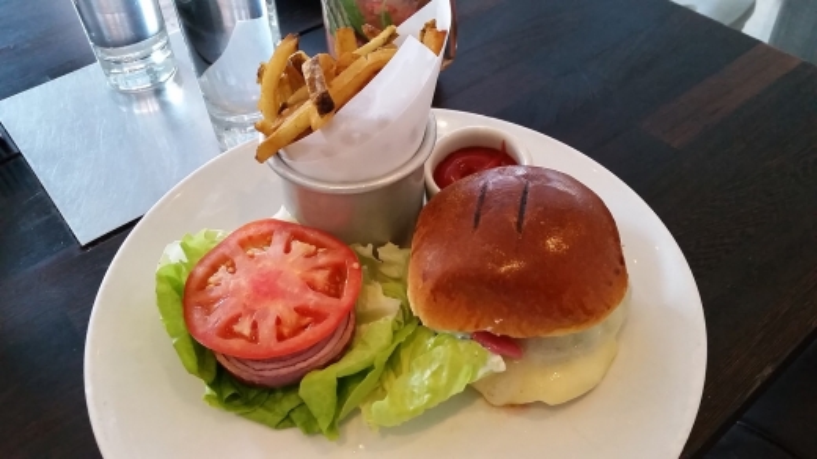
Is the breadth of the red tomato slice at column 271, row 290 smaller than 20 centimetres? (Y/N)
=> Y
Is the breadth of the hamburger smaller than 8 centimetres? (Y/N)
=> N
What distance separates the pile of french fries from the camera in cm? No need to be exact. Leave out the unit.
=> 50
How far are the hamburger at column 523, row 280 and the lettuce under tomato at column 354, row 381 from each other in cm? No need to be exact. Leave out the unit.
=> 10
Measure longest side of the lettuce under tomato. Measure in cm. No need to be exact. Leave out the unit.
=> 17
